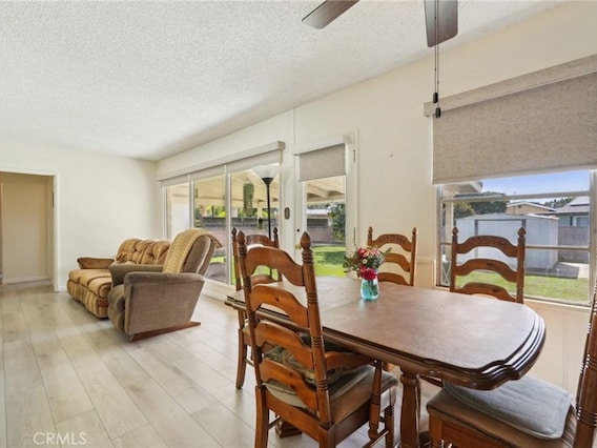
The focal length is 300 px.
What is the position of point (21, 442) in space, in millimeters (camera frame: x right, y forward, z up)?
(-1484, 1692, -1172)

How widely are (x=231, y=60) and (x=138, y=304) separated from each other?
2.40 meters

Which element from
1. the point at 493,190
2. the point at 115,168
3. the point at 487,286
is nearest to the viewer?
the point at 487,286

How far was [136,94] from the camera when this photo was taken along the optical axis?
3.13 meters

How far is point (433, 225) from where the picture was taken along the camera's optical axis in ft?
7.92

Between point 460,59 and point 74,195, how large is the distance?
608cm

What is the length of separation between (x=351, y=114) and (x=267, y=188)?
138 cm

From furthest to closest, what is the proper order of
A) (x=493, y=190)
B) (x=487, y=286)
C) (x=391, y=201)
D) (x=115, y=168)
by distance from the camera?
(x=115, y=168) → (x=391, y=201) → (x=493, y=190) → (x=487, y=286)

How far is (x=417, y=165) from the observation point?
8.20 ft

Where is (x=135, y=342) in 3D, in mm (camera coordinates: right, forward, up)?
(-1604, 3059, -1165)

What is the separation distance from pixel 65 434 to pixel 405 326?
1.95m

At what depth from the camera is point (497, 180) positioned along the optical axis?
214cm

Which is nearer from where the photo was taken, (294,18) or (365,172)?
(294,18)

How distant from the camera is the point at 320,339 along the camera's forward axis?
105cm

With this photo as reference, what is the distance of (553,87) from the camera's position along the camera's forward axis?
1834mm

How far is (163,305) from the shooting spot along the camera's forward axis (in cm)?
320

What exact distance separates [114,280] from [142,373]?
1550 mm

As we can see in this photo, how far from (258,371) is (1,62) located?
318cm

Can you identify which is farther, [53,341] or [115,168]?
[115,168]

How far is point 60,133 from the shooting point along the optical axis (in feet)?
14.8

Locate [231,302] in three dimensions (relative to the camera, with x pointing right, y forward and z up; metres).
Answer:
(-0.40, 1.84, -0.47)

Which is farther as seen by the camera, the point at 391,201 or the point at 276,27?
the point at 391,201

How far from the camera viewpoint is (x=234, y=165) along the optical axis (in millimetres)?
4415
